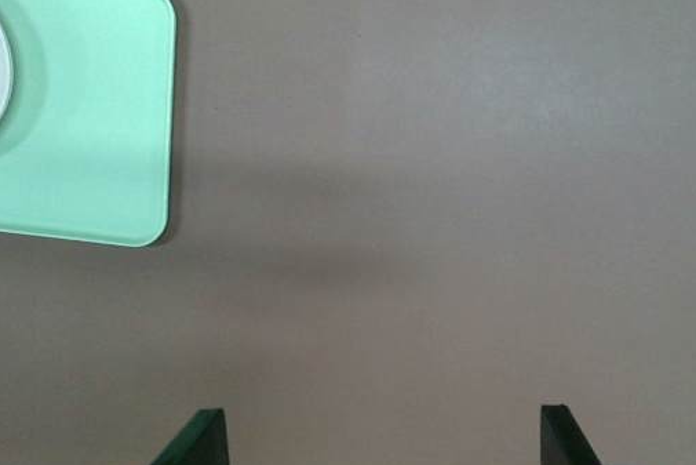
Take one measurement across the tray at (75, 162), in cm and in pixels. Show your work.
True span ≈ 16.4 cm
Edge pixels: (10, 101), (172, 106)
Span in the image = √((172 - 10)² + (106 - 101)²) = 162 px
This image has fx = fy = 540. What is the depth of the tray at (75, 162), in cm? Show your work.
Depth = focal length × true span / span in the image = 540 × 16.4 / 162 = 54.7 cm
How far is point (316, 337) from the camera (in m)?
0.585
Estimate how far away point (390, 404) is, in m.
0.599
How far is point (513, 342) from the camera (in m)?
0.587
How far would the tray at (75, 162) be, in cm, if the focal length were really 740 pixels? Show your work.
Depth = focal length × true span / span in the image = 740 × 16.4 / 162 = 74.9 cm
